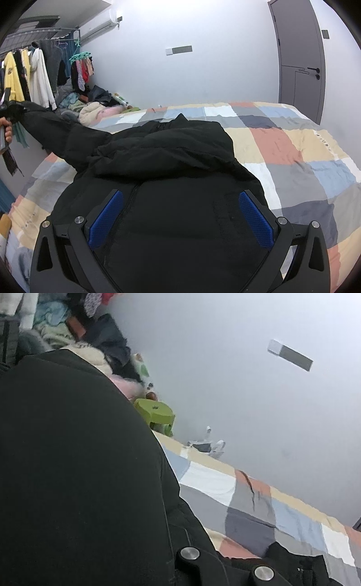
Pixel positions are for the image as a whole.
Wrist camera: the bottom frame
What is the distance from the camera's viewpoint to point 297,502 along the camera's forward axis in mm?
914

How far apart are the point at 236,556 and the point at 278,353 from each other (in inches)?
57.50

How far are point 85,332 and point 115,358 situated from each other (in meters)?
0.298

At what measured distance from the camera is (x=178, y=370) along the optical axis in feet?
5.817

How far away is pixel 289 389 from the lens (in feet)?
5.360

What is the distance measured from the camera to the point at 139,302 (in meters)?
1.629

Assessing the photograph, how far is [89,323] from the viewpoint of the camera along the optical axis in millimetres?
1525

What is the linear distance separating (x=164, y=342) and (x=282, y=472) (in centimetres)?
138.0

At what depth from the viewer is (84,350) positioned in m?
1.454

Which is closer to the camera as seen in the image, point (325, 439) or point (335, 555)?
point (335, 555)

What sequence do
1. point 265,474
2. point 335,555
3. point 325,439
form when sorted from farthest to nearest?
point 265,474, point 325,439, point 335,555

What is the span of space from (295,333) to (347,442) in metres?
0.936

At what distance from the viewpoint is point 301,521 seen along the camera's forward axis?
808 mm

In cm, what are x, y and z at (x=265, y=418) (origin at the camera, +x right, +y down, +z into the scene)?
(65.0, -15.7, 174.9)

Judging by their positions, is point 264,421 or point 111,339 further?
point 264,421

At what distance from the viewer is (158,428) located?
5.428 ft

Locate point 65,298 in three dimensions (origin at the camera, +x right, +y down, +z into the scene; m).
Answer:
(-0.745, -0.988, 1.321)

